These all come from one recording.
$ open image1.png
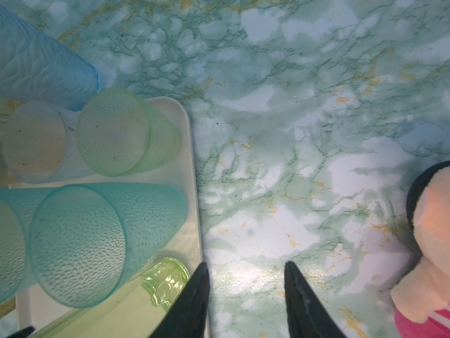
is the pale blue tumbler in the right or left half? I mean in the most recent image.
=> Left
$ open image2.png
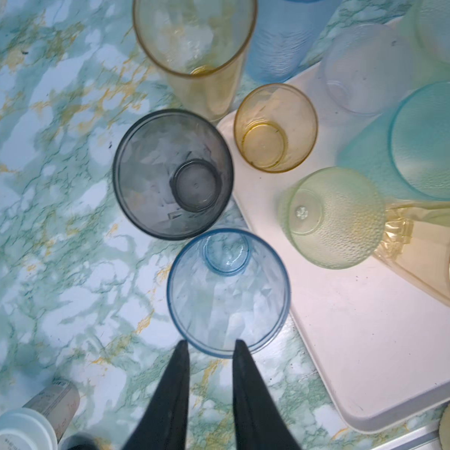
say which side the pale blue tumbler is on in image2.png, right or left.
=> Right
